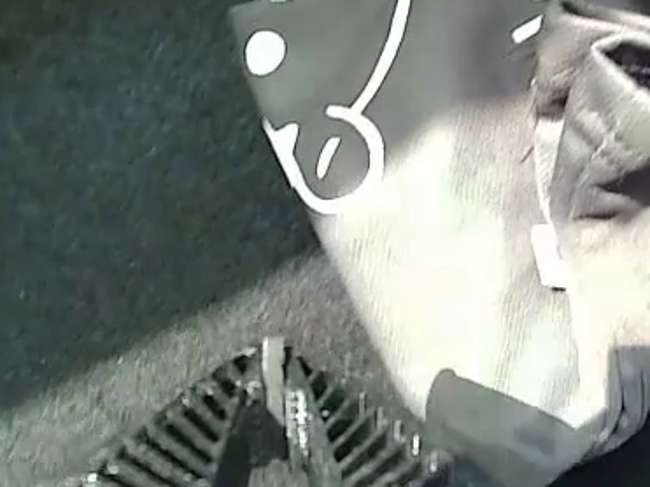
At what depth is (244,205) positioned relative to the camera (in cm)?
23.4

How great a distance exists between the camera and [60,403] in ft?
0.788

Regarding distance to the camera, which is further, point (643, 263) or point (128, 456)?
point (643, 263)

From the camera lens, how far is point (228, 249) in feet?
0.772

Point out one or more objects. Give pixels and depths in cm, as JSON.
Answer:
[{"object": "grey shirt", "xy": [508, 177], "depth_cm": 20.0}]

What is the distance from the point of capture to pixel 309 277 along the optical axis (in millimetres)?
235

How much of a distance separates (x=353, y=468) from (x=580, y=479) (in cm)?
15.9

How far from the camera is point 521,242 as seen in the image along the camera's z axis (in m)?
0.199

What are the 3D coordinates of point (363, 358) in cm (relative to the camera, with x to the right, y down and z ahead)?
(1.2, 3.4, 23.7)

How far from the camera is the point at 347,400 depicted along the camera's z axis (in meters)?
0.120

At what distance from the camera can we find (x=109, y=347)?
0.239 meters

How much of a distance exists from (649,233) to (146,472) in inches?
5.49

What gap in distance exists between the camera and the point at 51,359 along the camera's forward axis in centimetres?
23.9

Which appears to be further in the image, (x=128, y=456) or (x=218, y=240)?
(x=218, y=240)

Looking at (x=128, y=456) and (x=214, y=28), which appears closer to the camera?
(x=128, y=456)

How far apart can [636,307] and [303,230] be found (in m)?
0.094

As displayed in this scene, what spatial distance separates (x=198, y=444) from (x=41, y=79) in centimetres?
15.8

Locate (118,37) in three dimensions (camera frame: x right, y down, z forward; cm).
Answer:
(-5.9, -5.8, 23.0)
